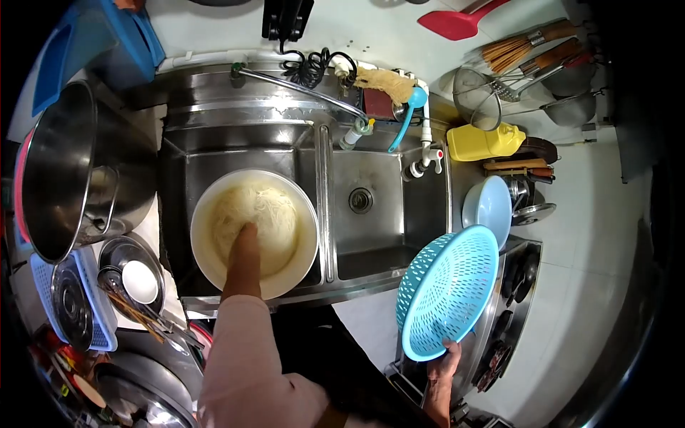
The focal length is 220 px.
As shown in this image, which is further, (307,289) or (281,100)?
(307,289)

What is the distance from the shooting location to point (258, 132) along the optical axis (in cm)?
75.7

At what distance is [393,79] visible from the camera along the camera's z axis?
0.408 metres

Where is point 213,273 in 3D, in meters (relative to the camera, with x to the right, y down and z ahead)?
(-0.287, 0.137, 0.457)

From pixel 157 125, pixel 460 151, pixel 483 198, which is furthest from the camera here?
pixel 483 198

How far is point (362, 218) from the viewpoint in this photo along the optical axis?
97.0 cm

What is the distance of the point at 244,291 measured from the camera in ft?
1.054

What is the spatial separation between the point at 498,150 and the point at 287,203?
0.704 m

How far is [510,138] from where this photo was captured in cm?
48.6

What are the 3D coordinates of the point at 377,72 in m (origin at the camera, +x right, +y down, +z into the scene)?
(0.095, -0.310, 0.392)

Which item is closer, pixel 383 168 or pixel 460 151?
pixel 460 151

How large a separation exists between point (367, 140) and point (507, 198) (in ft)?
2.363

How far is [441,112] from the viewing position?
0.733 metres

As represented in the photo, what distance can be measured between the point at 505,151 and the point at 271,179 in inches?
30.82

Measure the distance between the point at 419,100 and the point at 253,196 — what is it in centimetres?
53.1

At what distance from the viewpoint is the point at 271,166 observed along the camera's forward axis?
0.792 meters

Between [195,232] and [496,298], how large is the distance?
5.057 feet

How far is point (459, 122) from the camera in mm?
700

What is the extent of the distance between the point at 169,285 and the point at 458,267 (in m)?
0.762

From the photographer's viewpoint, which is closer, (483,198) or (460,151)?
(460,151)

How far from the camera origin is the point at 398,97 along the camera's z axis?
1.509ft

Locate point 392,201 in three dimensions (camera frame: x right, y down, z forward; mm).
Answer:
(276, -69, 997)

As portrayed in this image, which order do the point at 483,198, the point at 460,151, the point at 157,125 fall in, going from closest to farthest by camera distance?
1. the point at 157,125
2. the point at 460,151
3. the point at 483,198
